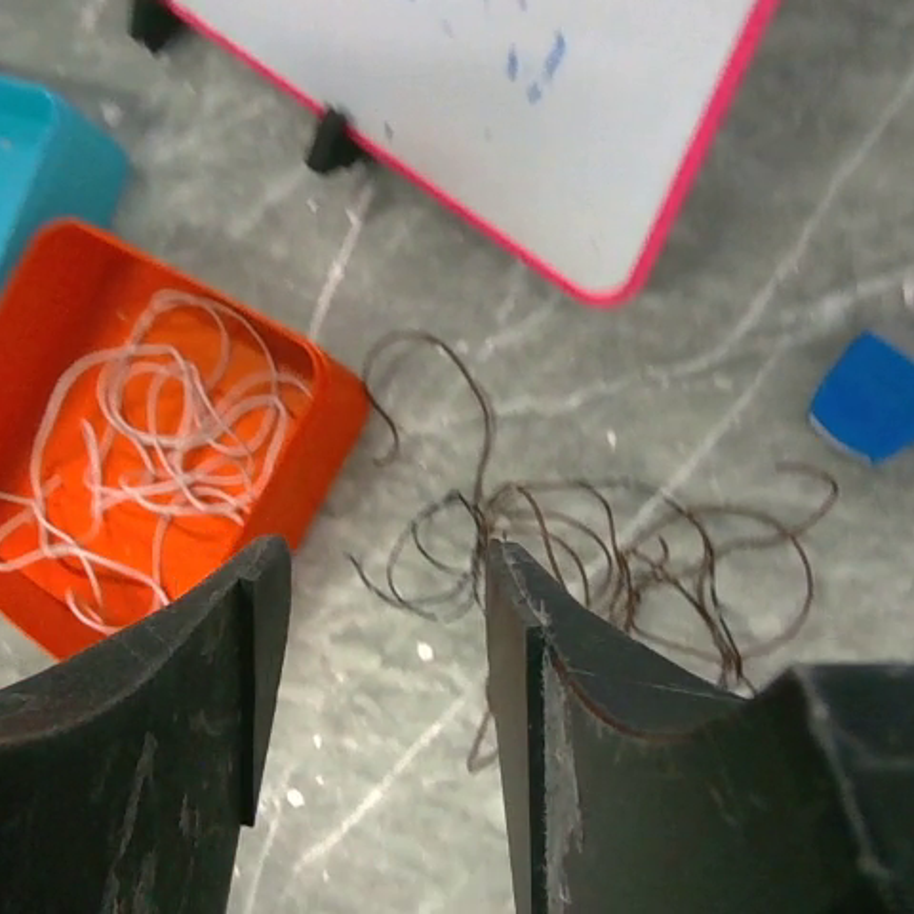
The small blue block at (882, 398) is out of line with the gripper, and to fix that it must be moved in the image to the left.
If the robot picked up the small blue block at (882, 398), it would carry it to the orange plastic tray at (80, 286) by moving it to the left in the frame.
